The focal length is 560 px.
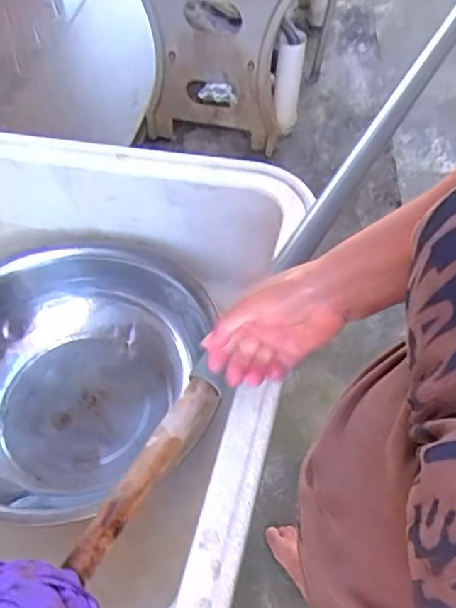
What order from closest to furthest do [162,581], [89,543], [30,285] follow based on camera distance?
1. [89,543]
2. [162,581]
3. [30,285]

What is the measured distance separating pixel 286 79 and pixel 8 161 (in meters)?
1.126

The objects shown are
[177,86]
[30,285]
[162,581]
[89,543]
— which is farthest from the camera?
[177,86]

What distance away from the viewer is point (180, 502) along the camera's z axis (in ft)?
2.332

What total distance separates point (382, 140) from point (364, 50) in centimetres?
151.2

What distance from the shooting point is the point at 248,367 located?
51.3 centimetres

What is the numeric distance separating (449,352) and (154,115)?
173.7 cm

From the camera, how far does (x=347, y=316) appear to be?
1.519 feet

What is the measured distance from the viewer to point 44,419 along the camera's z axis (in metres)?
0.774

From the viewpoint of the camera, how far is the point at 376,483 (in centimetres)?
29.2

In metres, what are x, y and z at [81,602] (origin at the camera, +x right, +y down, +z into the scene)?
(-0.114, 0.231, 0.396)

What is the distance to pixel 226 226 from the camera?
782 millimetres

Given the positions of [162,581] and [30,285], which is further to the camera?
[30,285]

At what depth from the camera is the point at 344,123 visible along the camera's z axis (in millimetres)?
2001

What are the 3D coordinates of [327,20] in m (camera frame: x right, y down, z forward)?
(0.286, -0.818, 1.932)

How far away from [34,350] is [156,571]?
381mm

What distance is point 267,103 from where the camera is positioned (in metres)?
1.782

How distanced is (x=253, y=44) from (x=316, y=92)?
0.434 meters

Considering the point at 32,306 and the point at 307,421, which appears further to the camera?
the point at 307,421

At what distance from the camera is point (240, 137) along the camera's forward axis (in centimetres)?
192.2

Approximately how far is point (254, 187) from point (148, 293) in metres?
0.211

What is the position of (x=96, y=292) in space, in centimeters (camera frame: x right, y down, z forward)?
(-19.2, -1.1, 82.6)
